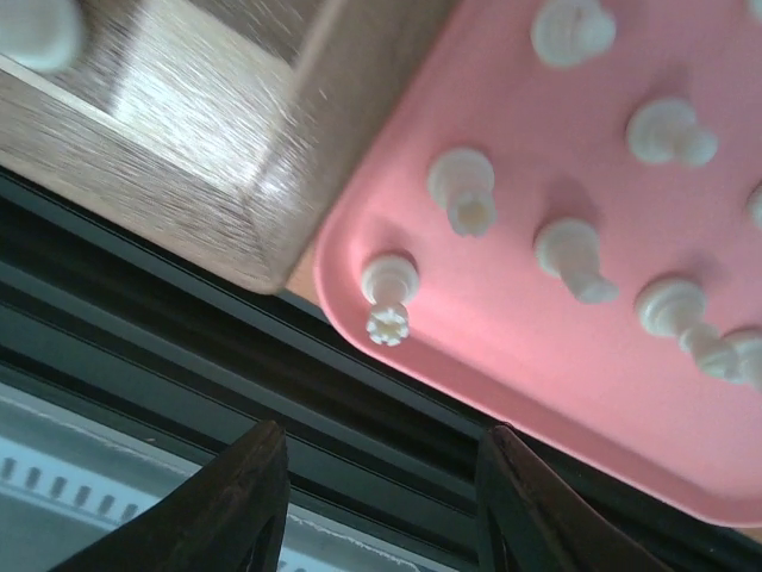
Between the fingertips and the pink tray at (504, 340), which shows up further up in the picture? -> the pink tray at (504, 340)
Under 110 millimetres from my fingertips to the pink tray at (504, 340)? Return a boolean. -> true
